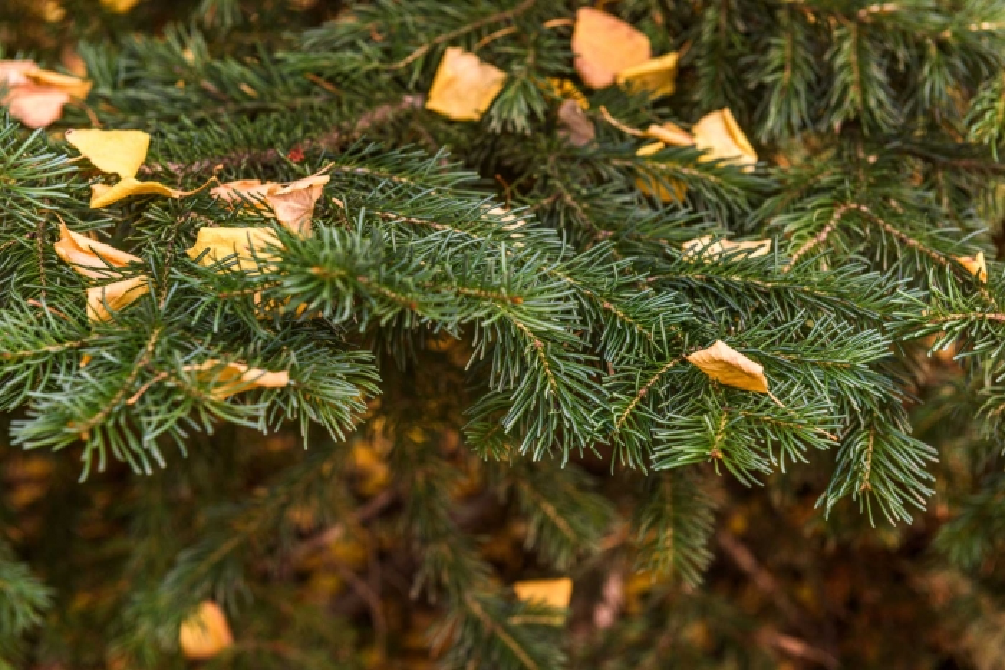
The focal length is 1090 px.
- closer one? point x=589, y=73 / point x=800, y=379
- Point x=800, y=379 sits closer.
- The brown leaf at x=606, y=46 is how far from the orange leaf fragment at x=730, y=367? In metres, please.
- About 0.277 metres.
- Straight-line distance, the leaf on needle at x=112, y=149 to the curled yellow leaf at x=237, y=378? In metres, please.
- Approximately 0.180 metres.
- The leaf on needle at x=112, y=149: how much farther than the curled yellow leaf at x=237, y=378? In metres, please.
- That's about 0.106 metres.
